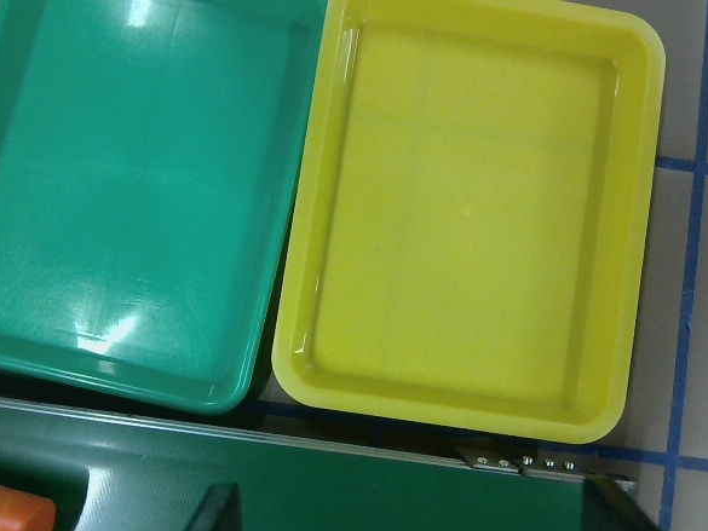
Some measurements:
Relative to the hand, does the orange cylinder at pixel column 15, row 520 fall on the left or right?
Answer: left
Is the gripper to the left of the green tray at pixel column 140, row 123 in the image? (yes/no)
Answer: no
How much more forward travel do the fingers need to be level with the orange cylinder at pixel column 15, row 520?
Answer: 0.167 metres
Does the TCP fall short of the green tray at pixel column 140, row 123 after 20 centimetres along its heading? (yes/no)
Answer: yes
